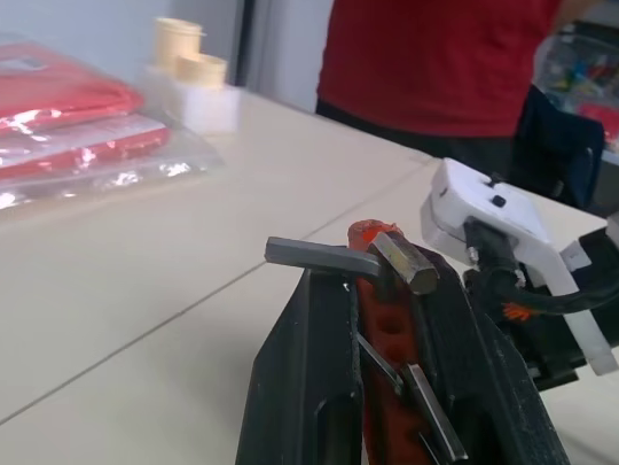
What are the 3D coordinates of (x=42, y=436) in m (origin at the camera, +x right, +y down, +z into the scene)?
(-0.109, 0.084, 0.188)

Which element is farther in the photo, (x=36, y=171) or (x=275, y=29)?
(x=275, y=29)

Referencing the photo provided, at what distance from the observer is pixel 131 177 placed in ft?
1.214

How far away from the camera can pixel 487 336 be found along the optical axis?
0.219ft

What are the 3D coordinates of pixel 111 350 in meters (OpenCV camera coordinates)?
(-0.100, 0.060, 0.233)

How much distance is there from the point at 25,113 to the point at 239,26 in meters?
0.741

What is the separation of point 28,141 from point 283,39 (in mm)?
784

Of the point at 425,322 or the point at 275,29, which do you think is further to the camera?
the point at 275,29

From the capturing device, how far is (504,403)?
0.059 metres

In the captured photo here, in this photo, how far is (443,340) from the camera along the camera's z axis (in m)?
0.065

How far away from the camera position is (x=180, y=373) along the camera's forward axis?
0.752ft

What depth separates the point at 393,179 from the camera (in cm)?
54.8

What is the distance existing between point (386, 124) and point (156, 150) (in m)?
0.469

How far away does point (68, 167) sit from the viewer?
33.5cm

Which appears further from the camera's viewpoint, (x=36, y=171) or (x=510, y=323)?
(x=36, y=171)

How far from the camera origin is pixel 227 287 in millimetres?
294

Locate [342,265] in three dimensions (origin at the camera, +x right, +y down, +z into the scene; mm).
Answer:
(6, 6, 76)

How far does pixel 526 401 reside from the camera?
6.0 centimetres

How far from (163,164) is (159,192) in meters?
0.024

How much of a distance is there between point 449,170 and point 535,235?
0.132 ft

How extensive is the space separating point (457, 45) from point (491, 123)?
144 millimetres

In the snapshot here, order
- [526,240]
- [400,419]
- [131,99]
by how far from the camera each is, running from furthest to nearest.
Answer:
1. [131,99]
2. [526,240]
3. [400,419]

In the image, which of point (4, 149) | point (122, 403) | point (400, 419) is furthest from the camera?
point (4, 149)
